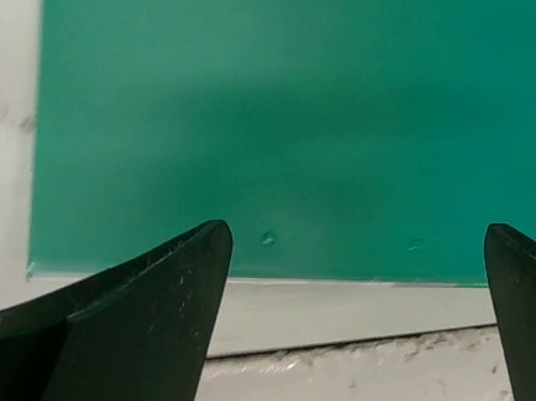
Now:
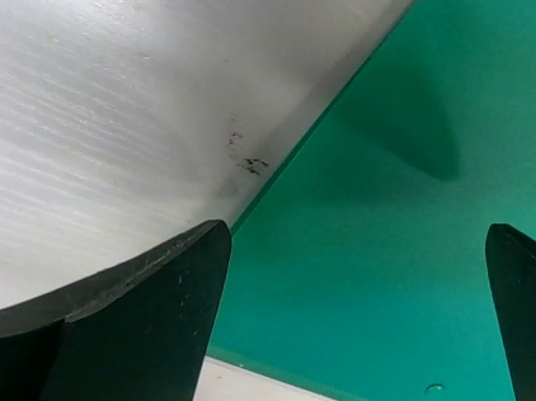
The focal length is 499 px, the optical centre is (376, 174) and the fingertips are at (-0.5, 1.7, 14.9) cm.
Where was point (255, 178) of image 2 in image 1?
[34, 133]
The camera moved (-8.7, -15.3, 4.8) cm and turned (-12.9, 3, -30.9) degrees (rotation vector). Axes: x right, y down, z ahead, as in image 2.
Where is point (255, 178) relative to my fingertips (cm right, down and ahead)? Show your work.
Same point in image 1: (34, 133)
Lens distortion: small
Corrected for the turn = (34, 133) rotated by (12.9, -3, 30.9) degrees = (73, -187)
Disparity in y = -187 - 178 = -365 px
Pixels from centre = -187 - 174 = -361 px
Depth = (focal length × move down - pixels from centre × move ahead) / disparity = (499 × (-15.3) - (-361) × 4.8) / (-365) = (-7634.7 - (-1732.8)) / (-365) = -5901.9 / (-365) = 16.2 cm
Right of the camera = (x - centre x) × depth / focal length = (255 - 376) × 16.2 / 499 = -3.9 cm
Down from the camera = (y - centre y) × depth / focal length = (178 - 174) × 16.2 / 499 = 0.1 cm
From the fingertips = (right, down, depth) - fingertips = (-3.9, 0.1, 16.2) - (-0.5, 1.7, 14.9) = (-3.4, -1.6, 1.3) cm
Between the fingers? no
